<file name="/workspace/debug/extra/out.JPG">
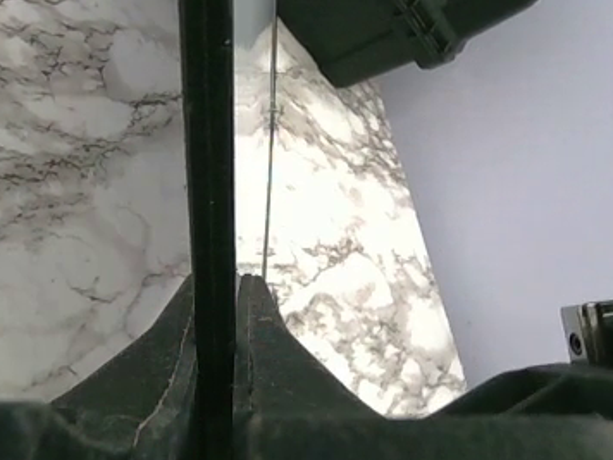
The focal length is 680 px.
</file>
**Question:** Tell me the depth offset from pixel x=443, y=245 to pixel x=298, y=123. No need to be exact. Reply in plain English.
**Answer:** Just about -0.18 m.

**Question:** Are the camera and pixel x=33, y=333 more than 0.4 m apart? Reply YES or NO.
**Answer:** NO.

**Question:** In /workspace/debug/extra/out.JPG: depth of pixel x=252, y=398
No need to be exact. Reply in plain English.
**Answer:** The camera is 0.08 m from pixel x=252, y=398.

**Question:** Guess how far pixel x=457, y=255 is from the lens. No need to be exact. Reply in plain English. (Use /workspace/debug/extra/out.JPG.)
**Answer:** Pixel x=457, y=255 sits about 0.74 m away.

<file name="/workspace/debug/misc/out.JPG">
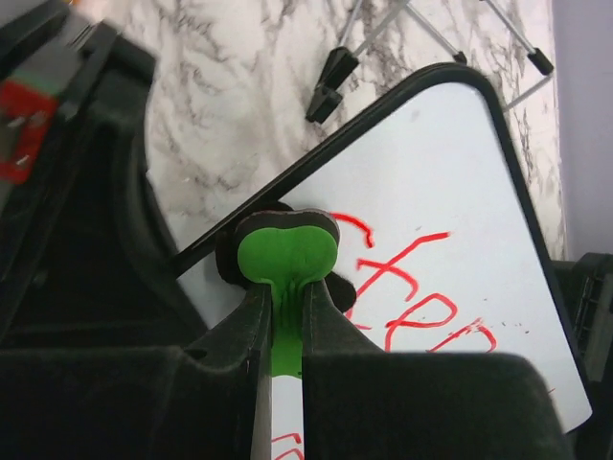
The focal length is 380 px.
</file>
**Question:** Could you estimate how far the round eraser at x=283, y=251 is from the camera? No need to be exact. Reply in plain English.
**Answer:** It's roughly 0.13 m from the lens.

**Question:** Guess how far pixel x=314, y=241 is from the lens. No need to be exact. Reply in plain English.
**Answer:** Its depth is about 0.12 m.

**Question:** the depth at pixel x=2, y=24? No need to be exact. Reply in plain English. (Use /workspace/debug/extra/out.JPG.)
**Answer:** Maybe 0.32 m.

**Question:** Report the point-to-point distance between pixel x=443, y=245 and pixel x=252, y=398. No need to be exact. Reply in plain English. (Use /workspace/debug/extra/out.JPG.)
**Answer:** It comes to 0.69 m.

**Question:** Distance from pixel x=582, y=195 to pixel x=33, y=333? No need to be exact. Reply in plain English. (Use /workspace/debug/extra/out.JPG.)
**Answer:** roughly 0.56 m

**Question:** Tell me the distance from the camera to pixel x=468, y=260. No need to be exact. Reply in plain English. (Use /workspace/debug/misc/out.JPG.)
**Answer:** It's 0.18 m away.

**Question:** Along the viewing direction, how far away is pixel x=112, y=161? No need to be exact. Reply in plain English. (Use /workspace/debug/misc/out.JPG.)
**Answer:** About 0.09 m.

